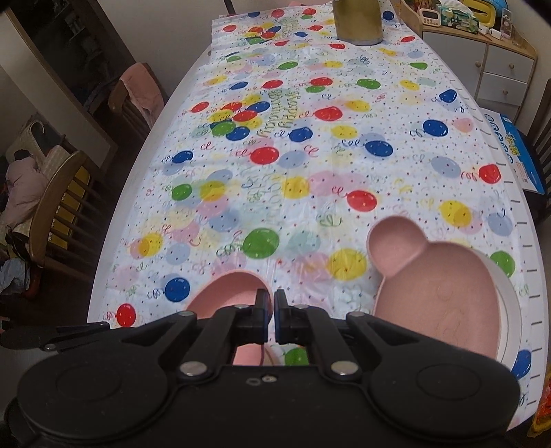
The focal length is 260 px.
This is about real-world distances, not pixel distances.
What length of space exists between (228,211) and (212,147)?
165 mm

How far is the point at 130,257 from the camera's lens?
15.84 inches

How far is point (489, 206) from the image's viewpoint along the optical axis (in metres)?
0.274

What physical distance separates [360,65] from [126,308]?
699 mm

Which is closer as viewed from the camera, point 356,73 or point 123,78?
point 356,73

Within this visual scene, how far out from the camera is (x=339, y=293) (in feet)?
0.953

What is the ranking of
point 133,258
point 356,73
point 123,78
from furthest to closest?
point 123,78 → point 356,73 → point 133,258

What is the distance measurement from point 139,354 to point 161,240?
1.220ft

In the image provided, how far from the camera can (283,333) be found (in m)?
0.096

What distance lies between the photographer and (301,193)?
365 mm

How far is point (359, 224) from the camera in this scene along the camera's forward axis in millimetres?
324

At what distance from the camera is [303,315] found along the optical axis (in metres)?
0.099

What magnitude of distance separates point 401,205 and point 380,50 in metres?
0.495

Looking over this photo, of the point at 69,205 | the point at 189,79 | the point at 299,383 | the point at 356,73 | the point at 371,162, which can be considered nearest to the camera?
the point at 299,383

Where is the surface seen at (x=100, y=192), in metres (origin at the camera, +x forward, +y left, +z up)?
(1.616, 1.284, 0.315)

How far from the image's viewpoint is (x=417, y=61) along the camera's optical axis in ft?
1.490

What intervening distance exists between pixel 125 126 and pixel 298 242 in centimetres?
95.2

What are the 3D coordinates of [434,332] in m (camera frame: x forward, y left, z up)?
(0.220, -0.176, -0.105)

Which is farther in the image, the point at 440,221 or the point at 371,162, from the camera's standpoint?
the point at 371,162

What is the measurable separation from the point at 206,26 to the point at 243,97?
722 mm

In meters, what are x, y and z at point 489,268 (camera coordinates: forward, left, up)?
(0.207, -0.245, -0.038)

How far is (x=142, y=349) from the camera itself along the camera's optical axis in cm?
6.0
